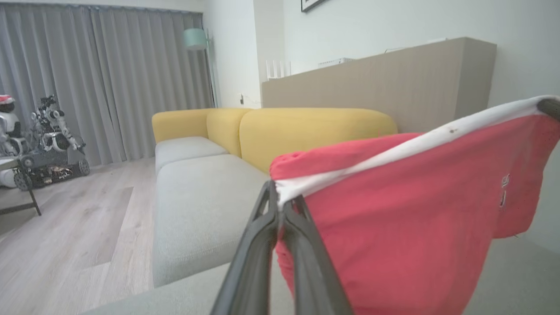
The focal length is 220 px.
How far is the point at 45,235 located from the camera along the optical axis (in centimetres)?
128.7

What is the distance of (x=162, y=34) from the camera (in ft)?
10.588

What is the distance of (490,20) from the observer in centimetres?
76.1

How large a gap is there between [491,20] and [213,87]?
3.340 metres

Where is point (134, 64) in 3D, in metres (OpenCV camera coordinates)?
(-2.098, -1.338, 3.102)

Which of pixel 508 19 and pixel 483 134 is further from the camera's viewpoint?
pixel 508 19

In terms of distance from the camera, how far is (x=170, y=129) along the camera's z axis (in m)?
2.689

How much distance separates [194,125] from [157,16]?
6.042 feet

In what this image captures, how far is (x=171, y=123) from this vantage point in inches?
105.54

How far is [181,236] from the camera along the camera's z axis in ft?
2.103

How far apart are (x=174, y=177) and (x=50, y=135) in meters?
2.503

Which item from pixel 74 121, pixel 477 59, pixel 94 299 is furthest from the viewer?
pixel 74 121

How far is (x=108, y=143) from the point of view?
3.091m

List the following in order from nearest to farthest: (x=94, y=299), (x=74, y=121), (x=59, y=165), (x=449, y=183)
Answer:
(x=449, y=183) < (x=94, y=299) < (x=59, y=165) < (x=74, y=121)

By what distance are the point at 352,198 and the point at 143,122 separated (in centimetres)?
384.1

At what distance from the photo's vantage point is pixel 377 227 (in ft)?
0.377

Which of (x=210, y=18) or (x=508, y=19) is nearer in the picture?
(x=508, y=19)

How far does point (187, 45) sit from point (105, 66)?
1178 millimetres

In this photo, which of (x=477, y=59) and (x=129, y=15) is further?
(x=129, y=15)

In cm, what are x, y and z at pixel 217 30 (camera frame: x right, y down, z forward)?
(-81.3, -165.6, 286.4)

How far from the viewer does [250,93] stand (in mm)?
2191

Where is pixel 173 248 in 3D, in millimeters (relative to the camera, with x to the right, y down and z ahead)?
(-307, 261, 605)

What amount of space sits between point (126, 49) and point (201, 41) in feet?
3.616
